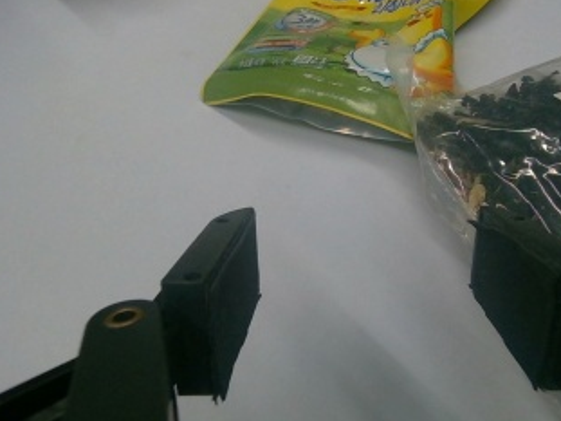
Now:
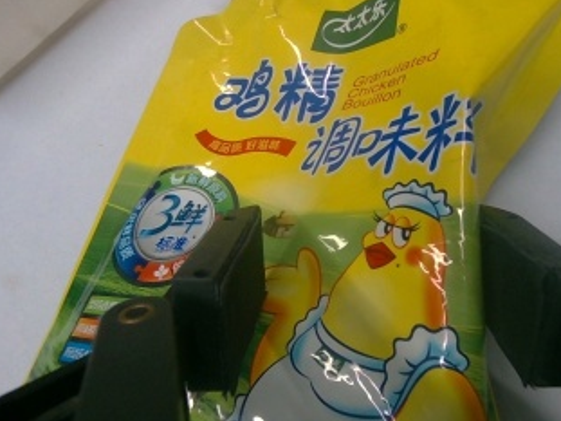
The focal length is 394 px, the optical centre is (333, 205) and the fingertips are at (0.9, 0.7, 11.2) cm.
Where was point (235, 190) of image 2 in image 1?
[336, 16]
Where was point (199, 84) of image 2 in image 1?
out of view
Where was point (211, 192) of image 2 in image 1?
[323, 16]
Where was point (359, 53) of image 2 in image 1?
out of view
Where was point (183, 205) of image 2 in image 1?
[308, 17]
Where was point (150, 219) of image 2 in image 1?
[291, 19]
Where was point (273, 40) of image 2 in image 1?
out of view
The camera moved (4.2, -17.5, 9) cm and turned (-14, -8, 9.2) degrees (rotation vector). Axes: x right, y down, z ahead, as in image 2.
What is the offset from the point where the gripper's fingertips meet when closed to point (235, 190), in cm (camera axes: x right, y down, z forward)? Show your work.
In image 1: (336, 16)
Lens distortion: small
Corrected for the turn = (336, 16) rotated by (14, 8, -9.2) degrees = (352, -125)
Shift in y = -125 - 190 = -315 px
Pixels from centre = -125 - 205 = -330 px
Depth = (focal length * move down - pixels from centre * move ahead) / shift = (394 * (-17.5) - (-330) * 9) / (-315) = (-6895 - (-2970)) / (-315) = -3925 / (-315) = 12.5 cm
Right of the camera = (x - centre x) * depth / focal length = (235 - 333) * 12.5 / 394 = -3.1 cm
Down from the camera = (y - centre y) * depth / focal length = (190 - 205) * 12.5 / 394 = -0.5 cm
Offset = (right, down, depth) - fingertips = (-3.1, -0.5, 12.5) - (0.9, 0.7, 11.2) = (-4.0, -1.2, 1.3) cm
Between the fingers? no
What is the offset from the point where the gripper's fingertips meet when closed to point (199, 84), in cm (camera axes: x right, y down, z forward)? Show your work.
In image 1: out of view, so can't triangulate
Depth by eye ~ 14.8 cm
Right of the camera = (x - centre x) * depth / focal length = (199 - 333) * 14.8 / 394 = -5.0 cm
Down from the camera = (y - centre y) * depth / focal length = (84 - 205) * 14.8 / 394 = -4.5 cm
Offset = (right, down, depth) - fingertips = (-5.0, -4.5, 14.8) - (0.9, 0.7, 11.2) = (-5.9, -5.2, 3.6) cm
Between the fingers? no
